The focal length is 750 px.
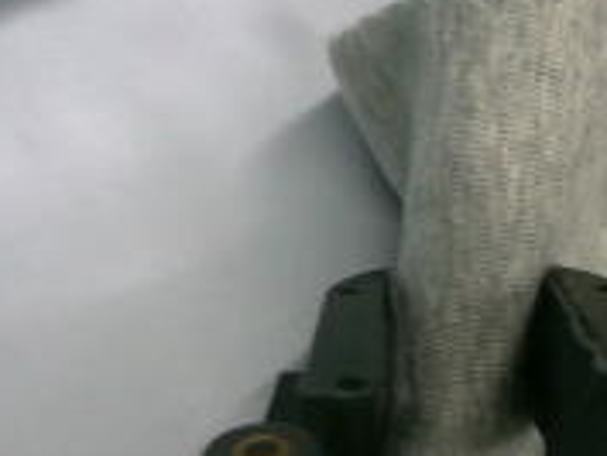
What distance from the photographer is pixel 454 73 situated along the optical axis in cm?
8.9

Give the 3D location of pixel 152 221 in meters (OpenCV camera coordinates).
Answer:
(-0.022, -0.001, 0.118)

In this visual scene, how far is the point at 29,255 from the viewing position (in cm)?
11.1

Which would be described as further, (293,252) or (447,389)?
(293,252)

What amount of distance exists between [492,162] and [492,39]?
0.048 ft

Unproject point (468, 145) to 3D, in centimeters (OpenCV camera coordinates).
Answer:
(2.0, -1.0, 8.9)

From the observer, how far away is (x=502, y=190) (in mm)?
89

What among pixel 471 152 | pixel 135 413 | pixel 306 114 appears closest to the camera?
pixel 471 152

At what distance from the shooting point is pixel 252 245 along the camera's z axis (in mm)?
123

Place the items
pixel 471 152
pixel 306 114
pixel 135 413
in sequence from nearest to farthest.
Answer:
pixel 471 152 → pixel 135 413 → pixel 306 114

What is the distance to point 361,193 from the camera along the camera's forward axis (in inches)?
5.20

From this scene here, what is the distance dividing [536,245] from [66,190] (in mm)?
68

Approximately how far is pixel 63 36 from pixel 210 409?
60 millimetres

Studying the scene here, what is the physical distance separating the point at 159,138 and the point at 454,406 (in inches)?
2.45

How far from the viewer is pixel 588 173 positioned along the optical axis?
0.309ft

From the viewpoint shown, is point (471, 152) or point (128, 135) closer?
point (471, 152)

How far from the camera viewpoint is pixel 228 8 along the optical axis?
0.430 ft

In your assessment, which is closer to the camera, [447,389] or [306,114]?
[447,389]

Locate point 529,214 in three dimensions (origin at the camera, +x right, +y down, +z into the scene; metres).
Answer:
(0.028, -0.002, 0.090)

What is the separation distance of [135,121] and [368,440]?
0.07 m

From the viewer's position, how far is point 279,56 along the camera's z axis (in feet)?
0.43

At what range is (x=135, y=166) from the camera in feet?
0.39
